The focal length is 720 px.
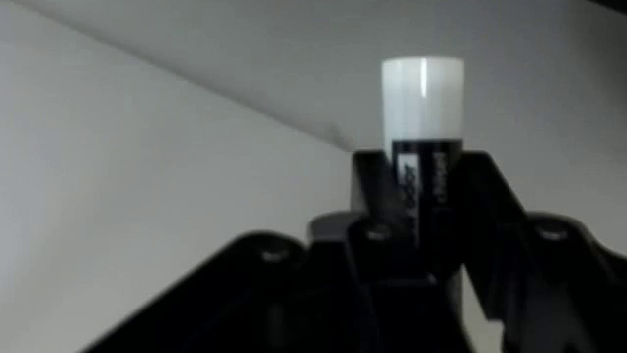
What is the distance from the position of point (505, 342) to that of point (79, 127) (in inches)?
12.30

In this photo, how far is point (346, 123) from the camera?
1.759ft

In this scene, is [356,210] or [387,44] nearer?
[356,210]

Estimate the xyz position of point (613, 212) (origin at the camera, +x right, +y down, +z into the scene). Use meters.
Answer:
(0.225, 0.026, 0.557)

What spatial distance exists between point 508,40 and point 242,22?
347mm

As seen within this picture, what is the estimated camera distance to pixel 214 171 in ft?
1.324

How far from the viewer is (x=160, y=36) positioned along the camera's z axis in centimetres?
55.2

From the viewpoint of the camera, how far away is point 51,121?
392 mm

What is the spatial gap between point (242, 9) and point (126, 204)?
333 millimetres

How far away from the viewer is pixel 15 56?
1.415 ft

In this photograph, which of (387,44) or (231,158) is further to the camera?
(387,44)

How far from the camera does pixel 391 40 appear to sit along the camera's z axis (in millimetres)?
701

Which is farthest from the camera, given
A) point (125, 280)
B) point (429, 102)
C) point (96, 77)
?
point (96, 77)

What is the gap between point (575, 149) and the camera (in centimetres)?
63.0

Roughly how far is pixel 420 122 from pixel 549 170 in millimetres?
455

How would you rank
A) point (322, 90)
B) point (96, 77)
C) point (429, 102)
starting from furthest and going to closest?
point (322, 90), point (96, 77), point (429, 102)

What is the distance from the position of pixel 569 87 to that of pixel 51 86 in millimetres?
537

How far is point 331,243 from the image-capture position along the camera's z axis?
0.131 m

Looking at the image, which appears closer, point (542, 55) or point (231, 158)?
point (231, 158)

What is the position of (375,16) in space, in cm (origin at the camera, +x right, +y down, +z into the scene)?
(6.5, -16.7, 74.6)

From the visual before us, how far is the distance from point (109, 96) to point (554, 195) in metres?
0.331

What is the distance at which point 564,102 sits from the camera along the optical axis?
717 mm

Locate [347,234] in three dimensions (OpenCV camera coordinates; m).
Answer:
(0.006, 0.010, 0.129)
